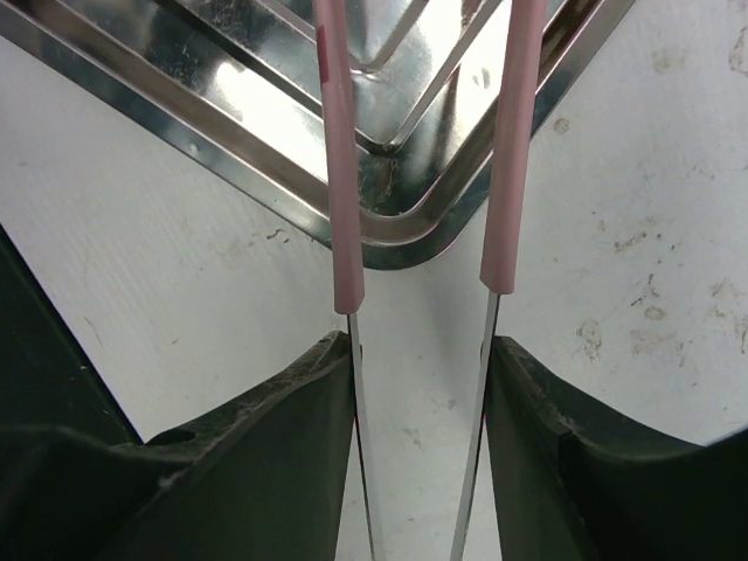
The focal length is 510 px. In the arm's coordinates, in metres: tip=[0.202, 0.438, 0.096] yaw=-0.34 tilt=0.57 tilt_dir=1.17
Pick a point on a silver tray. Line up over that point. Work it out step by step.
Silver tray: pixel (200, 64)
Spot straight below the gripper: (415, 270)
Error right in the image ≈ -0.084 m
Error up in the image ≈ 0.084 m
Image right, in the arm's axes = (cos(yaw), sin(yaw)) = (cos(-0.34), sin(-0.34)) = (0.943, -0.333)
Image up, in the arm's axes = (-sin(yaw), cos(yaw)) = (0.333, 0.943)
Move = error right × image right + error up × image up = -0.084 × (0.943, -0.333) + 0.084 × (0.333, 0.943) = (-0.051, 0.107) m
New position = tip + move = (0.202, 0.438) + (-0.051, 0.107) = (0.151, 0.545) m
Length of the move = √((-0.051)² + 0.107²) = 0.119 m
Already lined up (within 0.02 m)? 0.119 ≥ 0.02, so no
